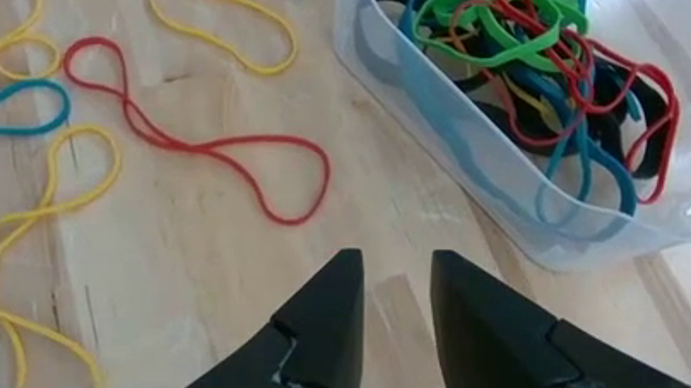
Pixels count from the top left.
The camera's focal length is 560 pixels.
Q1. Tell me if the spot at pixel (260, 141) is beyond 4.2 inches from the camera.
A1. Yes.

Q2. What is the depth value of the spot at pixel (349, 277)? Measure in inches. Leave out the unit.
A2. 3.6

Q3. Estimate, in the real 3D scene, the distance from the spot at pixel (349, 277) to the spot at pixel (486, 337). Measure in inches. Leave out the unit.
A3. 1.0

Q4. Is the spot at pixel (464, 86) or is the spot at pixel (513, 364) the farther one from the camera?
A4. spot at pixel (464, 86)

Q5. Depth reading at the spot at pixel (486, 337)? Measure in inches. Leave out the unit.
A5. 3.1

